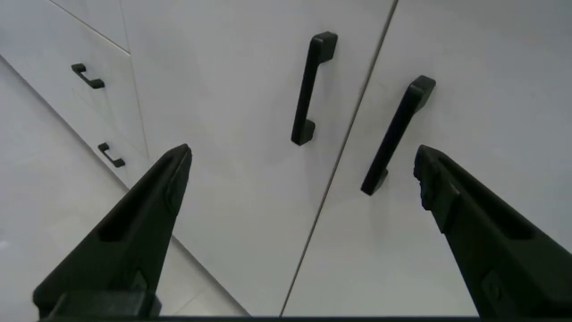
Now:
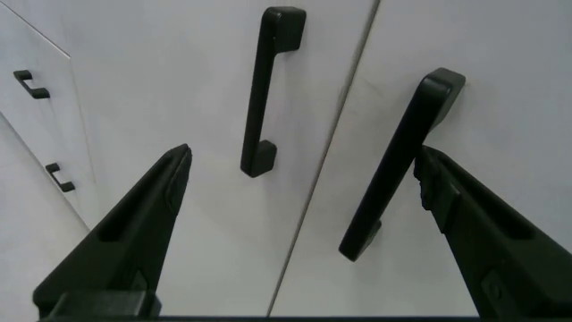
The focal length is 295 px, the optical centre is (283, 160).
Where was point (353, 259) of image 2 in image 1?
[370, 194]
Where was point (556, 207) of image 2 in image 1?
[484, 154]
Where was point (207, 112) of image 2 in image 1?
[260, 100]
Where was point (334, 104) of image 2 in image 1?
[356, 95]
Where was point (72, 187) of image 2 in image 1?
[123, 163]
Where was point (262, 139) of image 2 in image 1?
[306, 120]
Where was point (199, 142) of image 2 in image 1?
[253, 122]
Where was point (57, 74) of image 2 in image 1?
[115, 68]
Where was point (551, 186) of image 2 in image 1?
[481, 142]
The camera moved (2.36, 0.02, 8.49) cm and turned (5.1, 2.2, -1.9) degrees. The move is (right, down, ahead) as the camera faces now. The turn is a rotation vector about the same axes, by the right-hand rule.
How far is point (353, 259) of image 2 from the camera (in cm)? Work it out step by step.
In image 1: (370, 194)
Lens distortion: small
With the camera's turn undone = (370, 194) rotated by (-5.1, -2.2, 1.9) degrees = (357, 223)
Parallax in y = 223 - 259 = -36 px
Pixels from centre = 223 - 160 = 63 px
Depth = (focal length * move down - pixels from centre * move ahead) / parallax = (295 * 0.02 - 63 * 8.49) / (-36) = (5.9 - 534.87) / (-36) = -528.97 / (-36) = 14.7 cm
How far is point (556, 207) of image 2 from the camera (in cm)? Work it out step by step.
In image 1: (484, 154)
Lens distortion: small
With the camera's turn undone = (484, 154) rotated by (-5.1, -2.2, 1.9) degrees = (468, 186)
Parallax in x = 468 - 556 = -88 px
Pixels from centre = 468 - 283 = 185 px
Depth = (focal length * move right - pixels from centre * move ahead) / parallax = (295 * 2.36 - 185 * 8.49) / (-88) = (696.2 - 1570.65) / (-88) = -874.45 / (-88) = 9.9 cm
